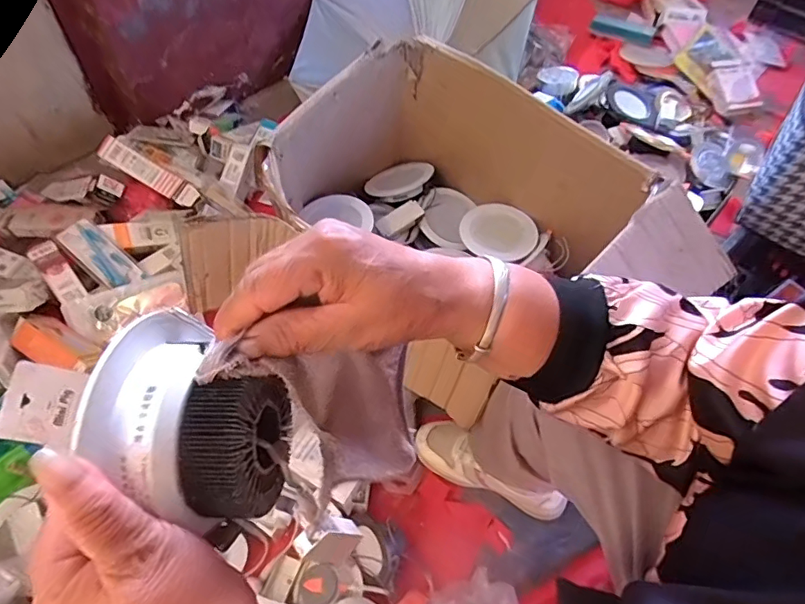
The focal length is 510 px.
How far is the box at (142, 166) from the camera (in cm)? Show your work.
Endpoints: (101, 144), (196, 202)
True size ≈ 22.3 cm
Size in pixels = √((196 - 101)² + (202 - 144)²) = 111 px
Depth = focal length × true size / size in pixels = 510 × 22.3 / 111 = 102.5 cm
